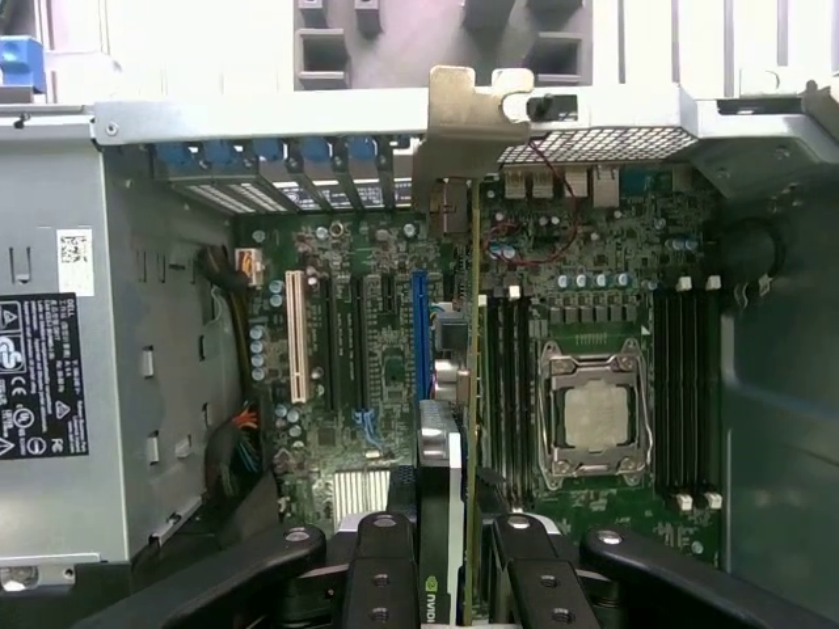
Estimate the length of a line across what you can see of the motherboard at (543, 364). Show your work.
True size ≈ 31.7 cm
Edges: (250, 367), (717, 363)
Apparent size = √((717 − 250)² + (367 − 363)²) = 467 px
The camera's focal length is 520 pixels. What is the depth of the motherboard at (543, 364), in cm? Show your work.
Distance from the camera = focal length × true size ÷ apparent size = 520 × 31.7 ÷ 467 = 35.3 cm
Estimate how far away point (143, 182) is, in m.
0.23
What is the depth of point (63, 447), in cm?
20.0
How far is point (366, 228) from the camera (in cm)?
34.5
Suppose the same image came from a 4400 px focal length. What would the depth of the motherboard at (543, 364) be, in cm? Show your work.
Distance from the camera = focal length × true size ÷ apparent size = 4400 × 31.7 ÷ 467 = 298.7 cm
